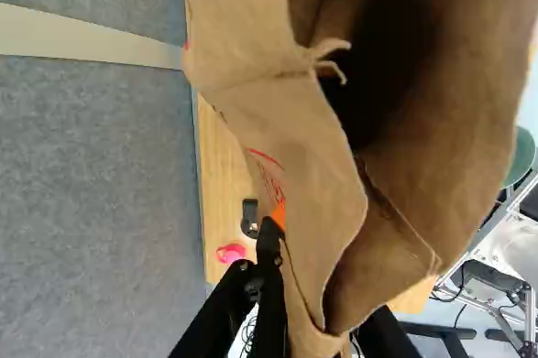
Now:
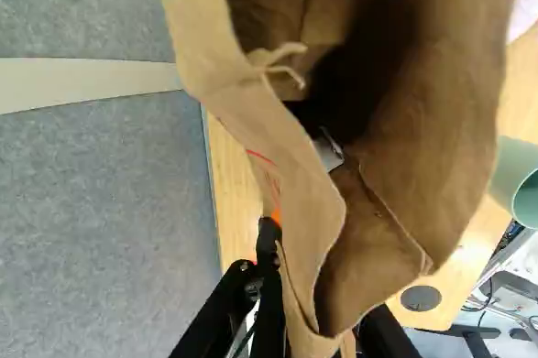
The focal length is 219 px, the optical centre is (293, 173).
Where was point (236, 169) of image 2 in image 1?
[222, 151]
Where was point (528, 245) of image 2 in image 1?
[493, 233]
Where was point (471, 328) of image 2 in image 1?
[448, 328]
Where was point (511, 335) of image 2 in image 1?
[487, 336]
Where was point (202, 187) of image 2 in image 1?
[188, 168]
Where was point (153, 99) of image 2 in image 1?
[147, 73]
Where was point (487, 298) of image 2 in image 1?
[458, 289]
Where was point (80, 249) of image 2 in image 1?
[70, 200]
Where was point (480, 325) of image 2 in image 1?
[457, 325]
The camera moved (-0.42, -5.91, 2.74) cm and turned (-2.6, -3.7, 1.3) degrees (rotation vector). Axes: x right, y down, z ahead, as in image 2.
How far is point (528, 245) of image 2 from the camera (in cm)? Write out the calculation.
Match in image 1: (493, 233)
Lens distortion: too large to triangulate
Estimated depth ≈ 58.2 cm
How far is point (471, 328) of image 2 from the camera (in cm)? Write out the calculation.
Match in image 1: (448, 328)
Lens distortion: too large to triangulate
Estimated depth ≈ 157.3 cm
